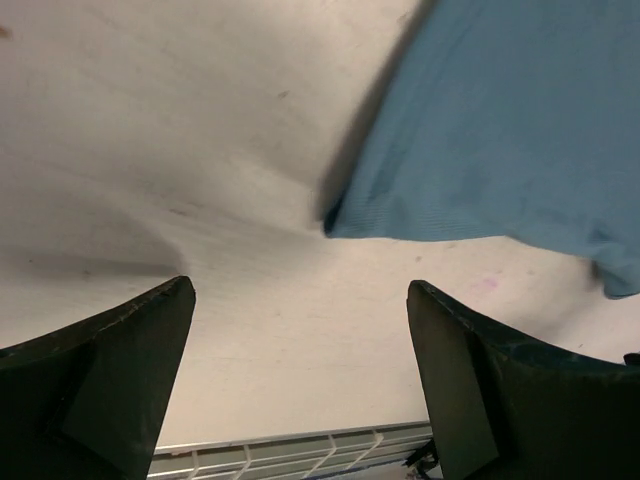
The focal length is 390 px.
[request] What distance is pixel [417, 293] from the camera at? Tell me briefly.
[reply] It's 135 mm away.
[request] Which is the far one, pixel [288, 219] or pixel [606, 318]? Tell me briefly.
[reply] I think pixel [606, 318].
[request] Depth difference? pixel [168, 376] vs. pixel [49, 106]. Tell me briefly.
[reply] by 28 mm
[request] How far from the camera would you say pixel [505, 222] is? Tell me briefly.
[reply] I'd estimate 214 mm.
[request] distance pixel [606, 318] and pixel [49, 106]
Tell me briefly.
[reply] Estimated: 526 mm.
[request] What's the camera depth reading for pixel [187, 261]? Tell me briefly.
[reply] About 152 mm from the camera.
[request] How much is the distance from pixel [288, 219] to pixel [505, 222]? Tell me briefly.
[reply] Best guess: 129 mm.
